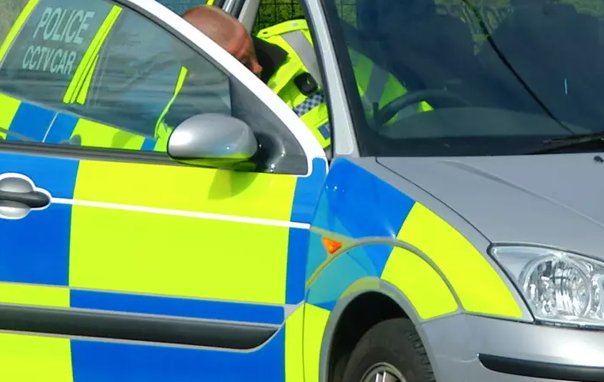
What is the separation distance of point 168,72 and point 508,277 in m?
2.55

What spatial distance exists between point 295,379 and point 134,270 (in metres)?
0.67

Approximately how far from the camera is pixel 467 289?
9741mm

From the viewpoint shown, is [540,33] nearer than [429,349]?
No

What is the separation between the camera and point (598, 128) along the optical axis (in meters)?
11.3

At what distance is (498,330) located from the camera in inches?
378

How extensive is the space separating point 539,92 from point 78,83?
172cm

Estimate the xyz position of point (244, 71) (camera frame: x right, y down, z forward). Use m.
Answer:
(-0.16, -0.32, 11.50)

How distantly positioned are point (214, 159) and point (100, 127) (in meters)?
1.24

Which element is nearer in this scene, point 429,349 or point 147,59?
point 429,349

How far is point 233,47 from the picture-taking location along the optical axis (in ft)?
39.0

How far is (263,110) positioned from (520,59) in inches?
31.0

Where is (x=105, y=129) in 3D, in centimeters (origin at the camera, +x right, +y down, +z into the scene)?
(-56, -17, 1215)

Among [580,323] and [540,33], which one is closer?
[580,323]

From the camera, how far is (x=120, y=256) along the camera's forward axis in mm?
11422

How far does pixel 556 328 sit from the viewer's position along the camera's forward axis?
9.52m

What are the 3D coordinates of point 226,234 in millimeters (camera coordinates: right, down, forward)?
(-197, 112, 11086)

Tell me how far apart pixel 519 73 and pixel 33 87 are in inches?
72.6

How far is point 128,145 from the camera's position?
39.2 ft

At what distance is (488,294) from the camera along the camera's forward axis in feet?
31.7

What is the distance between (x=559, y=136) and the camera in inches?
439
